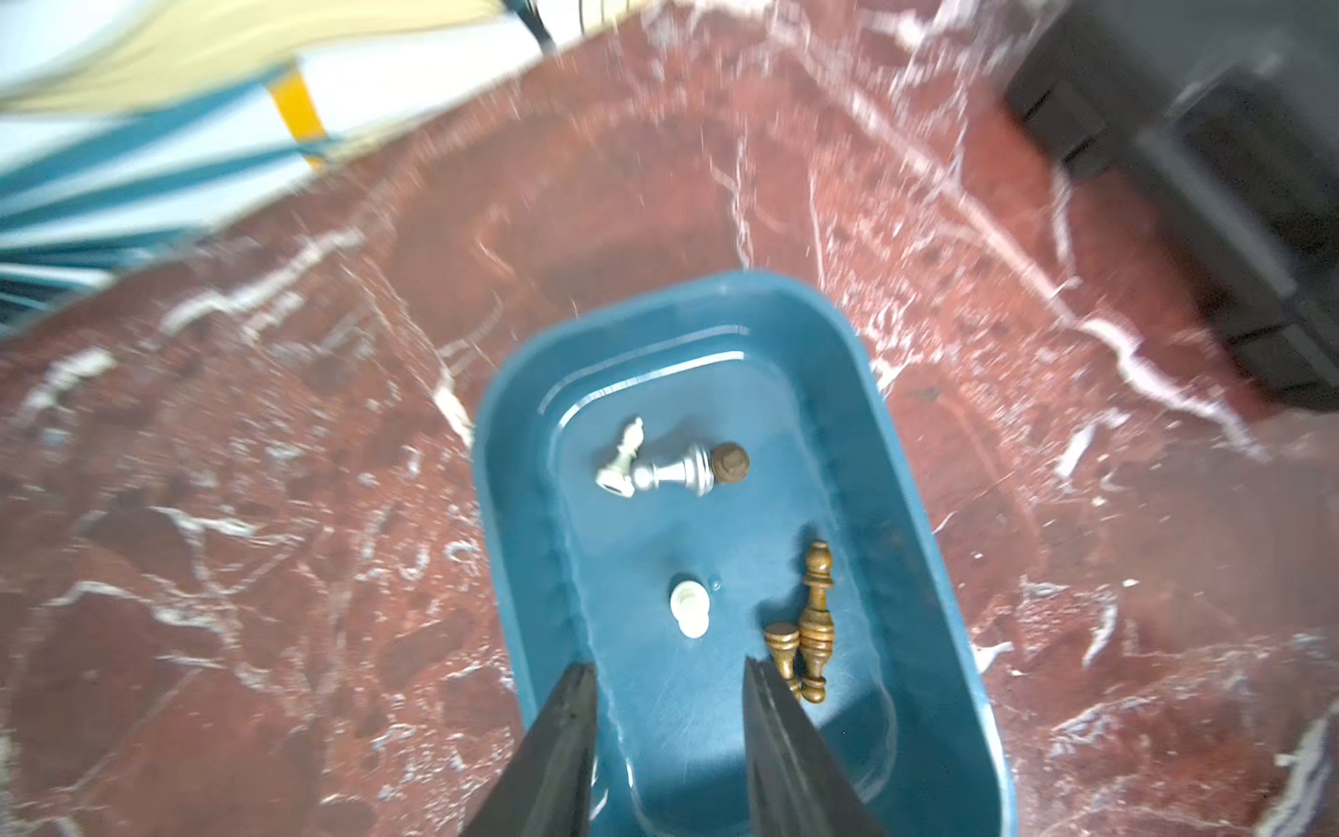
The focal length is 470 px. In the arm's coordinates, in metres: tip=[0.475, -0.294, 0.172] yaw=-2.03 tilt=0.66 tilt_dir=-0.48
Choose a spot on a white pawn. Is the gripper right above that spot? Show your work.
White pawn: pixel (687, 605)
Spot straight below the gripper: (664, 579)
Error right in the image ~ 0.012 m
Error up in the image ~ -0.010 m
Image right, in the arm's axes = (cos(yaw), sin(yaw)) = (cos(-2.03), sin(-2.03)) = (-0.443, -0.896)
Image up, in the arm's axes = (-sin(yaw), cos(yaw)) = (0.896, -0.443)
Move = error right * image right + error up * image up = 0.012 * (-0.443, -0.896) + (-0.010) * (0.896, -0.443) = (-0.014, -0.006) m
Target = tip + move = (0.475, -0.294) + (-0.014, -0.006) = (0.461, -0.300) m
Distance to move = sqrt((-0.014)**2 + (-0.006)**2) = 0.015 m
Lined up (within 0.02 m)? 0.015 < 0.02, so yes
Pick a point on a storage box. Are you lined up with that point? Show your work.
Storage box: pixel (522, 506)
Spot straight below the gripper: (664, 579)
Error right in the image ~ -0.063 m
Error up in the image ~ 0.035 m
Image right, in the arm's axes = (cos(yaw), sin(yaw)) = (cos(-2.03), sin(-2.03)) = (-0.443, -0.896)
Image up, in the arm's axes = (-sin(yaw), cos(yaw)) = (0.896, -0.443)
Move = error right * image right + error up * image up = -0.063 * (-0.443, -0.896) + 0.035 * (0.896, -0.443) = (0.059, 0.041) m
Target = tip + move = (0.475, -0.294) + (0.059, 0.041) = (0.534, -0.253) m
Distance to move = sqrt(0.059**2 + 0.041**2) = 0.072 m
Lined up (within 0.02 m)? 0.072 >= 0.02, so no
